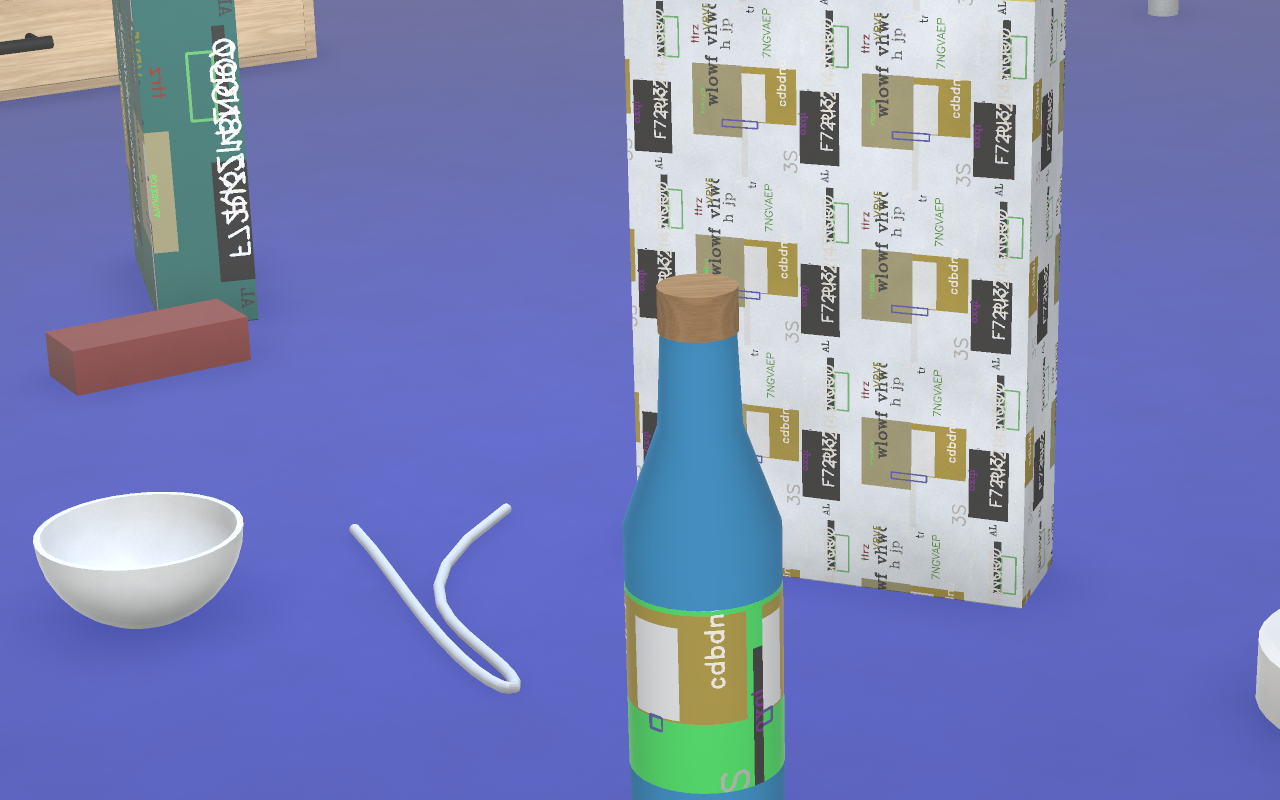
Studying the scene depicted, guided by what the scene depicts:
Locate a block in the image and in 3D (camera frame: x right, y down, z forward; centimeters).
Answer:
(147, 346), at (-29.2, -3.2, 162.3)

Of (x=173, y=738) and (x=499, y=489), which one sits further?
(x=499, y=489)

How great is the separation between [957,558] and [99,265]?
0.791m

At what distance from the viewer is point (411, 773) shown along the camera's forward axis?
114.1 cm

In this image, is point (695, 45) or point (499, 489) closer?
point (695, 45)

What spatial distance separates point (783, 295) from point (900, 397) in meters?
0.072

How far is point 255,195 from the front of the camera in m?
2.025

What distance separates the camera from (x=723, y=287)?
994mm

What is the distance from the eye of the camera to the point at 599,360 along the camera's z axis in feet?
5.391

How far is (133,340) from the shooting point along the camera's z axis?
1.617m

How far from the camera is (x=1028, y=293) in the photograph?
123.0cm

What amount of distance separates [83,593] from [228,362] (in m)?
0.410

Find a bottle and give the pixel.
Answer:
(703, 572)

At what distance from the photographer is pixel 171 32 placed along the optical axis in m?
1.665

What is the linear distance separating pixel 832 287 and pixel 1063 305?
0.487 meters

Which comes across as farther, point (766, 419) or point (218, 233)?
point (218, 233)

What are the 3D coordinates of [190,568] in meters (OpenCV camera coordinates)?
(-0.207, 0.078, 1.260)

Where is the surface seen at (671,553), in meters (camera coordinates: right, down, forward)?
(0.012, 0.056, 1.002)

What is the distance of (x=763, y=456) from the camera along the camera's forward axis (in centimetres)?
130.9
